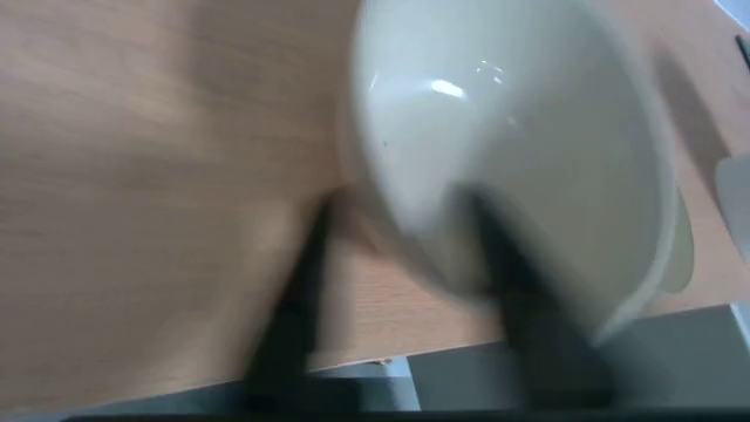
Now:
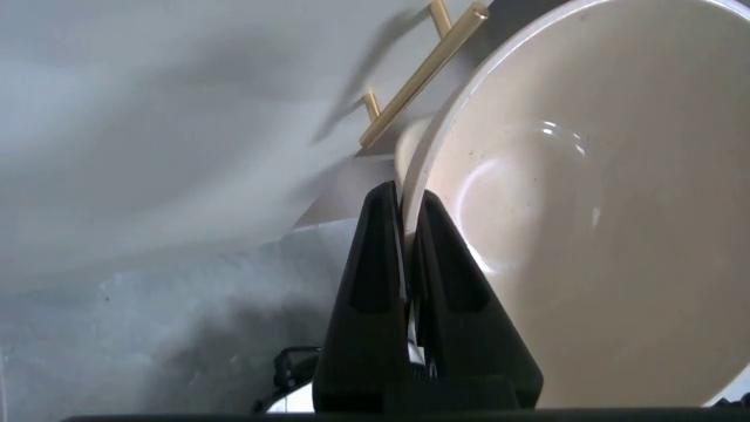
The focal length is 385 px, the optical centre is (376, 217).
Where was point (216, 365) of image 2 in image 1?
out of view
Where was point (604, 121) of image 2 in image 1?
out of view
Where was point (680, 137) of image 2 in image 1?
out of view
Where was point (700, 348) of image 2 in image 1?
out of view
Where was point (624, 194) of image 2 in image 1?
out of view
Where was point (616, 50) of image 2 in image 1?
out of view
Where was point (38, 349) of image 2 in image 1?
out of view
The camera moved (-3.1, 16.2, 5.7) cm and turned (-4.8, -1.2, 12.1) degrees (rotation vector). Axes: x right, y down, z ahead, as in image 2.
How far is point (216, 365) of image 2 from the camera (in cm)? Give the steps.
Match in image 1: out of view, so can't triangulate
Estimated depth ≈ 72.6 cm
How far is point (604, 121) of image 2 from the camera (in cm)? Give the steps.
Match in image 1: out of view, so can't triangulate
Estimated depth ≈ 15.2 cm
